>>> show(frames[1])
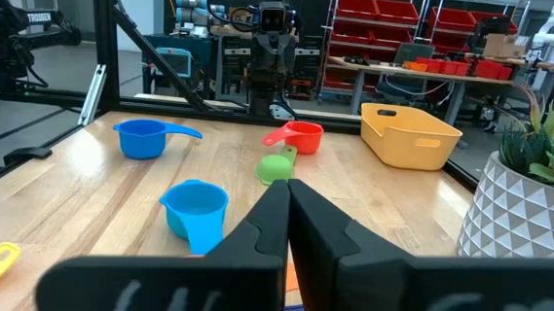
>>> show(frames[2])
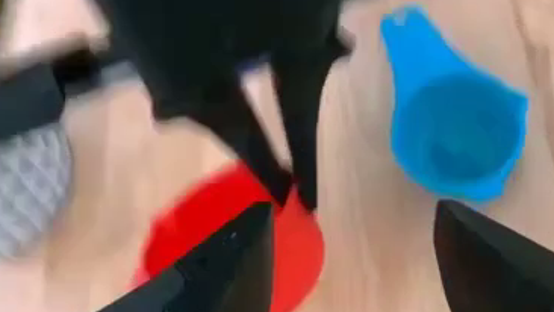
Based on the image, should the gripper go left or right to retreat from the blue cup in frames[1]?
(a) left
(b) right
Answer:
(b)
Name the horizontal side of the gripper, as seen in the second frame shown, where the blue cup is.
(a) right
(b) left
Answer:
(a)
